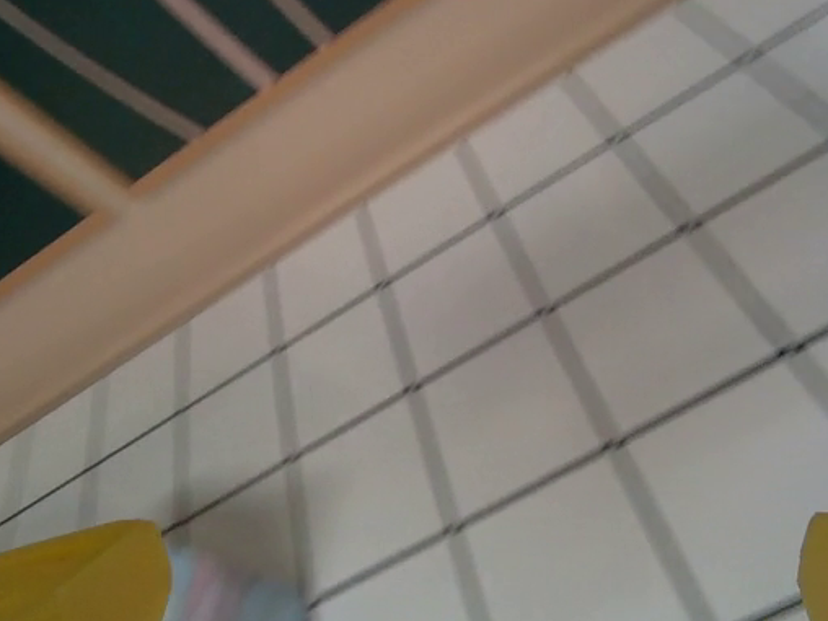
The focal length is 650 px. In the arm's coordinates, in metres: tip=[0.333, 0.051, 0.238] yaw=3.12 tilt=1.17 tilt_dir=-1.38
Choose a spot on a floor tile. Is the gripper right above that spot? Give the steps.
Floor tile: at (571, 576)
Going straight down, the gripper lands: below the picture
Offset right in the picture: about -0.065 m
Offset up in the picture: about 0.060 m
Picture right, in the arm's axes = (cos(yaw), sin(yaw)) = (cos(3.12), sin(3.12)) = (-1.000, 0.022)
Picture up, in the arm's axes = (-sin(yaw), cos(yaw)) = (-0.022, -1.000)
Move = offset right * picture right + offset up * picture up = -0.065 * (-1.000, 0.022) + 0.060 * (-0.022, -1.000) = (0.064, -0.061) m
Target = tip + move = (0.333, 0.051) + (0.064, -0.061) = (0.397, -0.010) m
Length of the move = sqrt(0.064^2 + (-0.061)^2) = 0.088 m
Lined up (within 0.02 m)? 0.088 >= 0.02, so no
